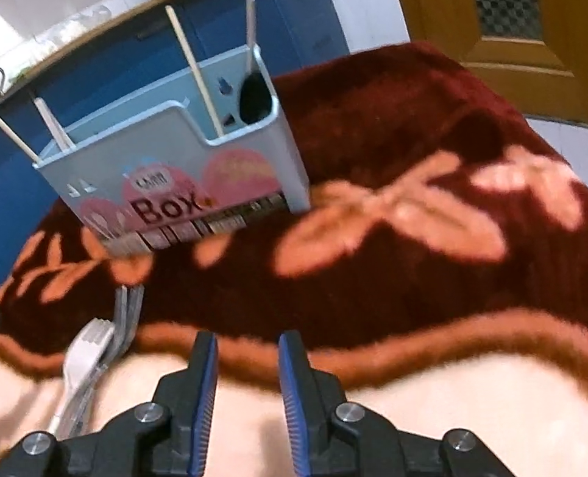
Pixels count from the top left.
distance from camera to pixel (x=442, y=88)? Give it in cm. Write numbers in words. Thirty-one centimetres.
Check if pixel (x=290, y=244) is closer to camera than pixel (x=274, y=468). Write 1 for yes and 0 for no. 0
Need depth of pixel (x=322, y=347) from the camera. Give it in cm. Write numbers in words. Seventeen centimetres.
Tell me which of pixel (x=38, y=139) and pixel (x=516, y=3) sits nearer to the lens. Pixel (x=38, y=139).
